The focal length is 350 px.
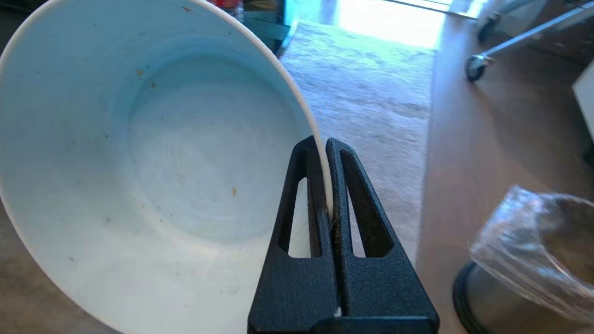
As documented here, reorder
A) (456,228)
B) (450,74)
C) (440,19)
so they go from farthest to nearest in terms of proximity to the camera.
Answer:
(440,19), (450,74), (456,228)

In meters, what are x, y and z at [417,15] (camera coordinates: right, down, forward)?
(0.621, -0.784, 1.791)

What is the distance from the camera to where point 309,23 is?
1.651 m

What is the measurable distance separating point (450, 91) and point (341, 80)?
441mm

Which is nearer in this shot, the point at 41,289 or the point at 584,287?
the point at 584,287

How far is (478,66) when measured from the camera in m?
1.367

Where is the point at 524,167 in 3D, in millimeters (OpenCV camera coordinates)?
(741, 2, 1139)

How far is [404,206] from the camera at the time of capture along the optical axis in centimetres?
98.7

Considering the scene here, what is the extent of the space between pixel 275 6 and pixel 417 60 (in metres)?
0.922

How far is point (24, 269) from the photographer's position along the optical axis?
77.8 cm

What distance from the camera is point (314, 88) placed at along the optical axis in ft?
4.309

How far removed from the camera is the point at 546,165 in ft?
3.786

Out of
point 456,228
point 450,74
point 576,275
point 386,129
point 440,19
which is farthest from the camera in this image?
point 440,19

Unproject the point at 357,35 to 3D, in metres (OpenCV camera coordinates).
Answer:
(0.278, -0.602, 1.596)

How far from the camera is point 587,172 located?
3.757 ft

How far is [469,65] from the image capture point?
1431 mm

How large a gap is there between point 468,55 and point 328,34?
64.0cm

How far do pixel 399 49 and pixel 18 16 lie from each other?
135.1 centimetres

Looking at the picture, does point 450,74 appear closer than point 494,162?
No

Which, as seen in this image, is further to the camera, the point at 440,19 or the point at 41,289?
the point at 440,19

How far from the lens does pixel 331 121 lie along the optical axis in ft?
3.926

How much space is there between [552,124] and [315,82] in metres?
0.896

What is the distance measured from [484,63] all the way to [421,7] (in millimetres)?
686
